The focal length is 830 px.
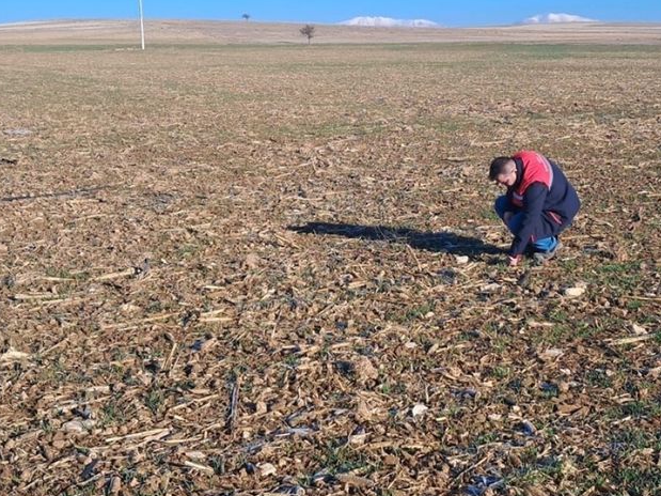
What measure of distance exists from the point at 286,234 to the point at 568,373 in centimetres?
383

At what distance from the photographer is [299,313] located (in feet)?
20.3

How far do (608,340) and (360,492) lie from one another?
2.43 metres

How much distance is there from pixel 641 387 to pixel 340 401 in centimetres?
176

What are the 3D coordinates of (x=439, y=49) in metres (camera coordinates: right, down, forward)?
(9.86, -18.00, 76.40)

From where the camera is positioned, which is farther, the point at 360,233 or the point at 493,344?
the point at 360,233

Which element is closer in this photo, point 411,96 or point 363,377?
point 363,377

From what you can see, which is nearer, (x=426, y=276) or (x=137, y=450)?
(x=137, y=450)

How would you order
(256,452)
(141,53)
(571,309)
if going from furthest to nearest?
(141,53) → (571,309) → (256,452)

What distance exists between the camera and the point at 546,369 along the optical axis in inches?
206

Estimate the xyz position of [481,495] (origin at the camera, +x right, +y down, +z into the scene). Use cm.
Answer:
(70, 115, 394)

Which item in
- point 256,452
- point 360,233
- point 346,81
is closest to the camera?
point 256,452

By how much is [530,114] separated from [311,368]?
14.8 metres

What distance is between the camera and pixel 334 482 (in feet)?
13.3

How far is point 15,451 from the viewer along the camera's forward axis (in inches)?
168

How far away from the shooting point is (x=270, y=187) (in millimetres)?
10799

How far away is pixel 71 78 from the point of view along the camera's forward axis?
34.2 metres

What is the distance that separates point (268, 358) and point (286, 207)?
14.2 feet

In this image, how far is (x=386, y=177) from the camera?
11.4 meters

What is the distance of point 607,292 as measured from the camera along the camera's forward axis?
21.5 ft

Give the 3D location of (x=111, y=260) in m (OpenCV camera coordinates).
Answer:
(-1.99, 0.11, 7.46)

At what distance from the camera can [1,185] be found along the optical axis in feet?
35.7

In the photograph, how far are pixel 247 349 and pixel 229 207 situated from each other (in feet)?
13.8
